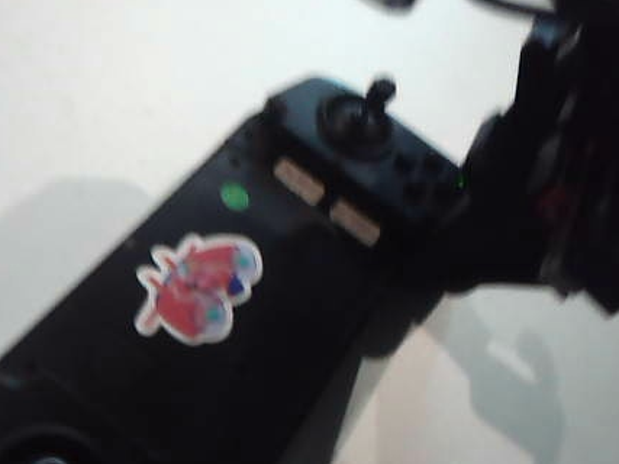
Operator: If this photo were printed on thin paper and viewed from the front, which side would the controller be on, right or left?
A. left
B. right
Robot: A
Operator: If each half of the frame held a separate inventory, which half's inventory, right or left, would be missing the controller?
A. right
B. left
Robot: A
